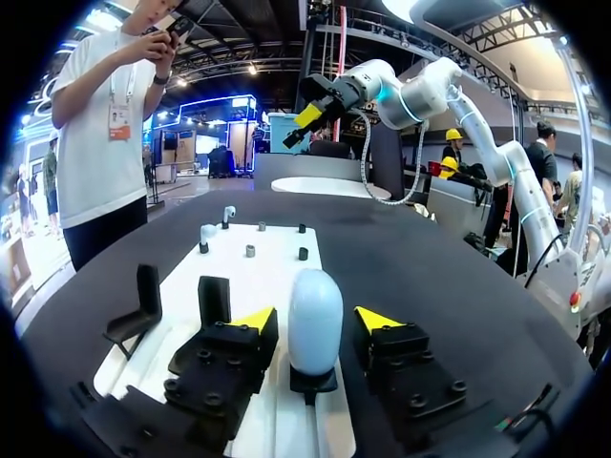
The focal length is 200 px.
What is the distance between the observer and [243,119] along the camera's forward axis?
5.34m

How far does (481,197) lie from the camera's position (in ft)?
4.98

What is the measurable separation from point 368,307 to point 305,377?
0.329ft

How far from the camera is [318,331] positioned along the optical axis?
74 mm

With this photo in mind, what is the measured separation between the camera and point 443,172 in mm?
1795

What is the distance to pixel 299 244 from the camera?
0.846 feet

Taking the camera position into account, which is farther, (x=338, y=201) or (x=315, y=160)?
(x=315, y=160)

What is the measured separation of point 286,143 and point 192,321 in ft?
1.15

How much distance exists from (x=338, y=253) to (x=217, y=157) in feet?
18.98

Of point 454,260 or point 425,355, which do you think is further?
point 454,260

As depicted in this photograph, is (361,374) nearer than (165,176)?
Yes

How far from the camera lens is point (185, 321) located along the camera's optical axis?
11.2 cm

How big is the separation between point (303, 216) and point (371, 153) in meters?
1.22

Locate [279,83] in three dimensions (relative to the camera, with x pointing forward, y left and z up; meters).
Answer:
(5.040, 1.131, 4.796)

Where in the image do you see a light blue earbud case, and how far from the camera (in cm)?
(314, 319), 7.4 cm

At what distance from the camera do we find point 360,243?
11.64 inches

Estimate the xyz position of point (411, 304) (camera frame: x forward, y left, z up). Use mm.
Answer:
(164, -91, -67)

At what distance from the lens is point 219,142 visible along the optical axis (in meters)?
5.39
